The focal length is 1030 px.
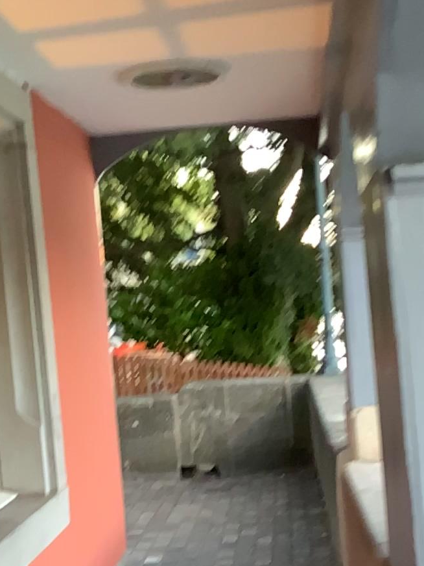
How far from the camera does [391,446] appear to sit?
2.41 meters

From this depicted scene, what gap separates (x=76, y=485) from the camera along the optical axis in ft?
12.5

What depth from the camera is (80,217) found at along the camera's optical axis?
4.19m

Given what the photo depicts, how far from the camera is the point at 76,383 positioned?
3982 mm

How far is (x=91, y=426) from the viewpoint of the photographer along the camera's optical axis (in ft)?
13.7

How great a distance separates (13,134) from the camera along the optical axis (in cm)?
343

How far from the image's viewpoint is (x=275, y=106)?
4366 mm

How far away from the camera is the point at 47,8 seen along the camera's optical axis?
2.77 m

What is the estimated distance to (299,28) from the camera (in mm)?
3102

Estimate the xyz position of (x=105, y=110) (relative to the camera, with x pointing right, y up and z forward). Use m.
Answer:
(-0.44, 0.71, 4.33)
